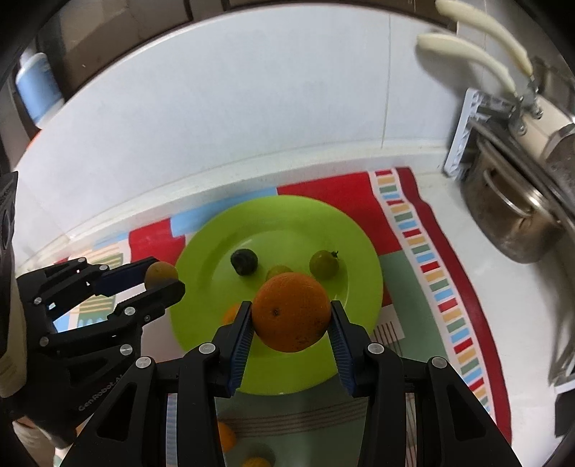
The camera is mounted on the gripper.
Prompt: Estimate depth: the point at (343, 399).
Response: 153 mm.

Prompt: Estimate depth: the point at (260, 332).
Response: 102 mm.

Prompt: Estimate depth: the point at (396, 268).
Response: 217 mm.

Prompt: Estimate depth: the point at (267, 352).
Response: 179 mm.

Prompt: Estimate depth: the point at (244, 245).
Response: 250 mm.

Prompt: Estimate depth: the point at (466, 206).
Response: 255 mm.

